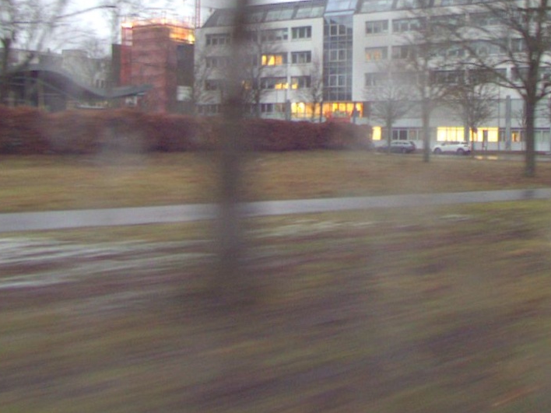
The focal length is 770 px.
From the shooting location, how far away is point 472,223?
12.5 metres

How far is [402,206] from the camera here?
50.4 ft

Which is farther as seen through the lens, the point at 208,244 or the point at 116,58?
the point at 116,58

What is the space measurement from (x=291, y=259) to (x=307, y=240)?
131cm

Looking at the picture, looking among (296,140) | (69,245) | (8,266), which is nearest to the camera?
(8,266)

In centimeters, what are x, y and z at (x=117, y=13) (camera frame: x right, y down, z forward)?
(-808, -943, 3847)

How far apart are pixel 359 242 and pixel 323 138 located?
4087 cm

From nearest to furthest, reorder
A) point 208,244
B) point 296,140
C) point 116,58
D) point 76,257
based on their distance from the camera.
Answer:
point 208,244
point 76,257
point 116,58
point 296,140

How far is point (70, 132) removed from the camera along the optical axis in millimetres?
31797

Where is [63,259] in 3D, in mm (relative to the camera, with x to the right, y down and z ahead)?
(-2306, 549, 8402)

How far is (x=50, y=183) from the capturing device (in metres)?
20.0

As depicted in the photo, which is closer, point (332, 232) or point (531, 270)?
point (531, 270)

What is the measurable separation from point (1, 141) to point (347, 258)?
2316 cm

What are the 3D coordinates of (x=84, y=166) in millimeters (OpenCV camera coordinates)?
(-6775, -1360, 27196)

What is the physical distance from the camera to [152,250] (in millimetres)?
9035

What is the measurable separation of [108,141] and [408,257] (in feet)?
89.6

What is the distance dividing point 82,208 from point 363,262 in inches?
273

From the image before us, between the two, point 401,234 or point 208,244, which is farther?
point 401,234

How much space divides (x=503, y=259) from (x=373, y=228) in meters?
2.87

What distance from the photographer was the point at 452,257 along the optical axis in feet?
30.2

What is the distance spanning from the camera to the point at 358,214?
13351 millimetres

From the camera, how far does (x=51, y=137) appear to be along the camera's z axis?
30.9 metres

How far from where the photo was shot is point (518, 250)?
32.1 feet
